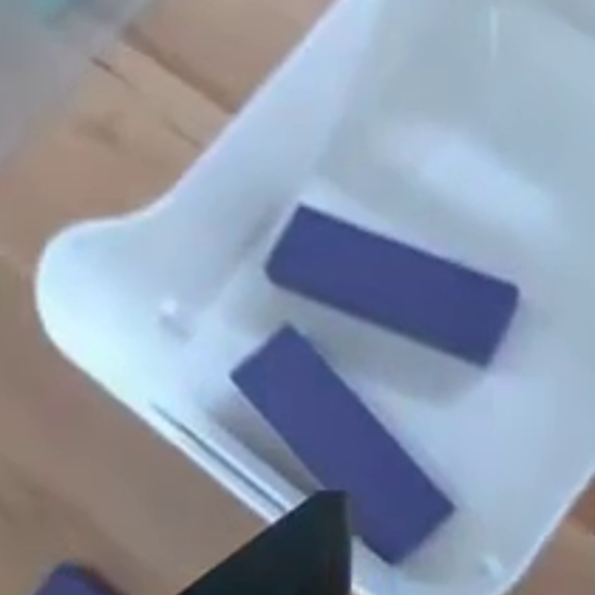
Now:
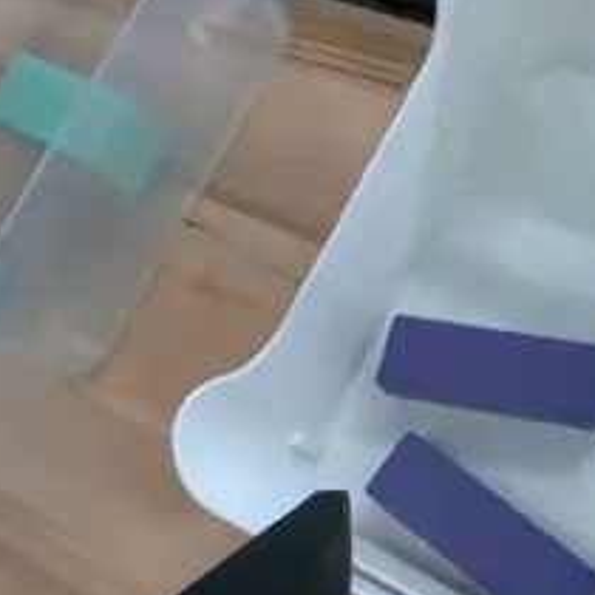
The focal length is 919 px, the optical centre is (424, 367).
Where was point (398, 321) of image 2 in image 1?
[299, 211]
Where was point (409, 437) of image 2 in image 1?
[286, 331]
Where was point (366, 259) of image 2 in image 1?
[281, 138]
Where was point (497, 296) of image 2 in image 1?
[405, 209]
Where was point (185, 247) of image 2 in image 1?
[87, 86]
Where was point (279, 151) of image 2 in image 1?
[209, 8]
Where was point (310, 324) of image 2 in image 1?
[209, 190]
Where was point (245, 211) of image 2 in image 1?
[160, 62]
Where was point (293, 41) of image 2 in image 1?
out of view
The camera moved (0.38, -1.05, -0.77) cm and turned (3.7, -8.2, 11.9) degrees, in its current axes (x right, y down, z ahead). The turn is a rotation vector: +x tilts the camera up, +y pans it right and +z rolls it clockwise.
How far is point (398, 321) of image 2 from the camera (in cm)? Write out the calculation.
In image 1: (299, 211)
Lens distortion: small
Without the rotation = (299, 211) rotated by (-3.7, 8.2, -11.9) degrees = (408, 288)
Shift in y = 288 − 321 = -33 px
Pixels from centre = 288 − 367 = -79 px
Depth = (focal length × move down − pixels from centre × move ahead) ÷ shift = (919 × (-1.05) − (-79) × (-0.77)) ÷ (-33) = (-964.95 − 60.83) ÷ (-33) = -1025.78 ÷ (-33) = 31.1 cm
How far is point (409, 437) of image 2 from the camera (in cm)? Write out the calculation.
In image 1: (286, 331)
Lens distortion: small
Without the rotation = (286, 331) rotated by (-3.7, 8.2, -11.9) degrees = (419, 405)
Shift in y = 405 − 437 = -32 px
Pixels from centre = 405 − 367 = 38 px
Depth = (focal length × move down − pixels from centre × move ahead) ÷ shift = (919 × (-1.05) − 38 × (-0.77)) ÷ (-32) = (-964.95 − (-29.26)) ÷ (-32) = -935.69 ÷ (-32) = 29.2 cm
